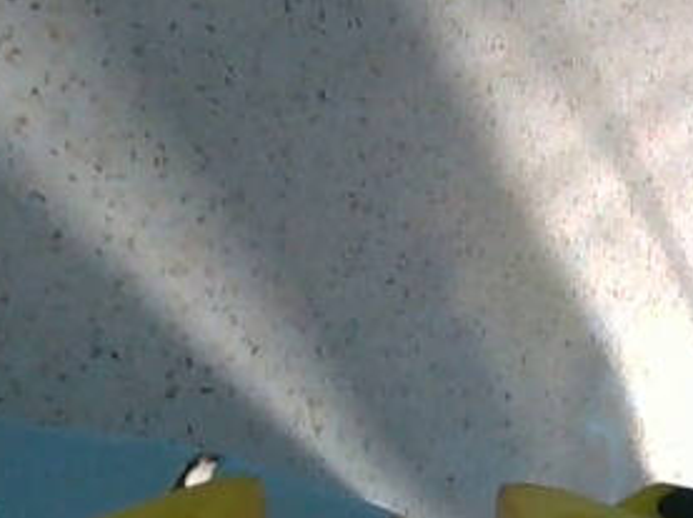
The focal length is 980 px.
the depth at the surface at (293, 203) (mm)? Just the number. 310
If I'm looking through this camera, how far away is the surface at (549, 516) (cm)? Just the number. 8.1
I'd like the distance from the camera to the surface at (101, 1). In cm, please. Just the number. 26.2
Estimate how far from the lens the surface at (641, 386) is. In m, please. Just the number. 0.467
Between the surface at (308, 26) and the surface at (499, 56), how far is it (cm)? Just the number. 11.2
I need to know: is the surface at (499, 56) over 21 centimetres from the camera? yes
